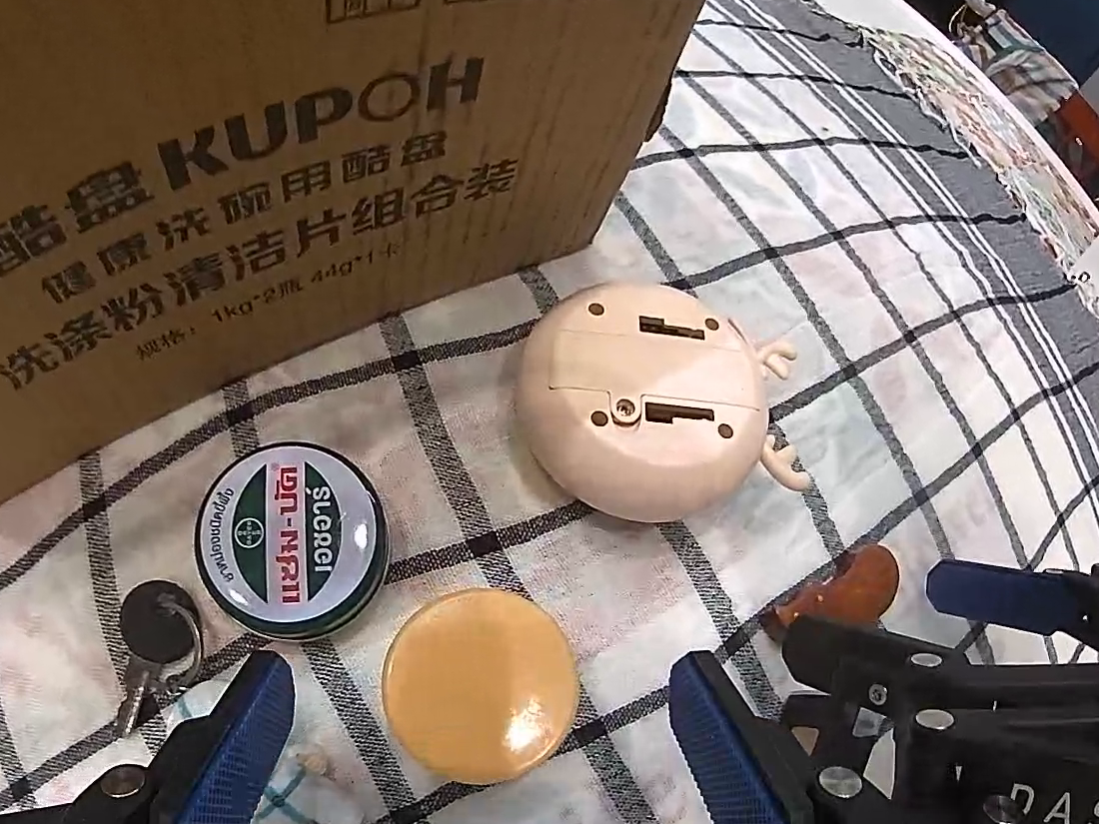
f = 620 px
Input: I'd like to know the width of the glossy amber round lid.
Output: 1.5 in
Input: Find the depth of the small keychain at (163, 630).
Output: 5.6 in
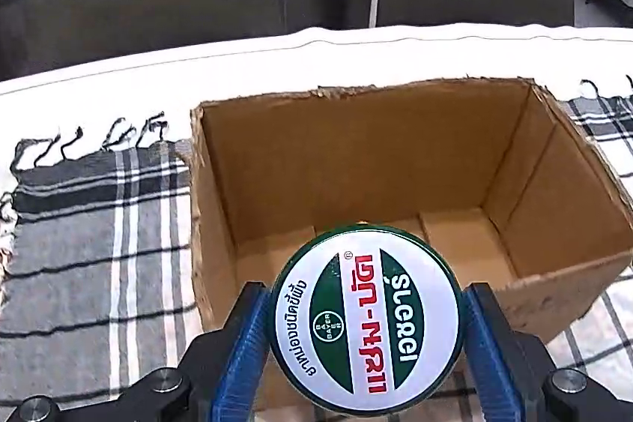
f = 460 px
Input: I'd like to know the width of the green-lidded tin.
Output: 1.8 in
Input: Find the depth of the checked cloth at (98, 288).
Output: 12.8 in
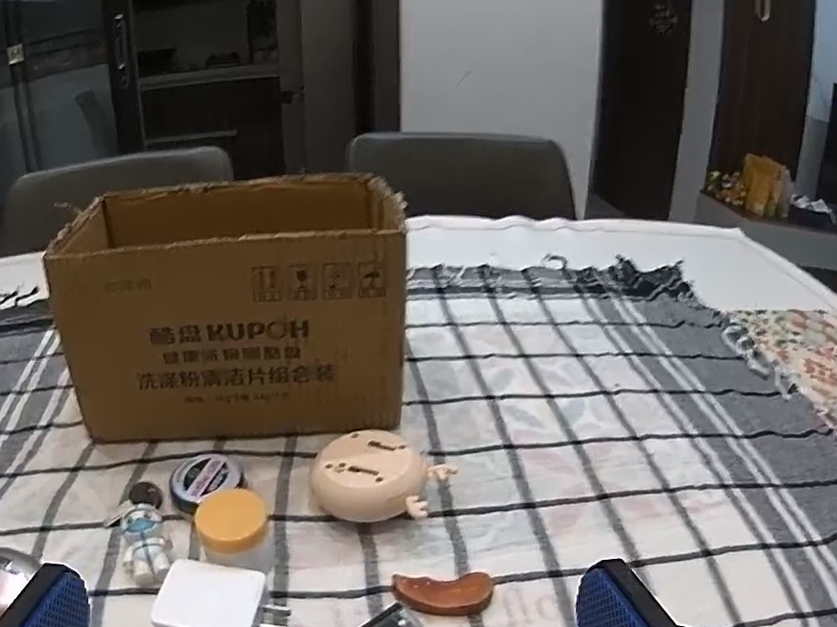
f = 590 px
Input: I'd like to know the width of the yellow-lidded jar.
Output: 1.5 in
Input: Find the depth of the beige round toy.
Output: 13.2 in
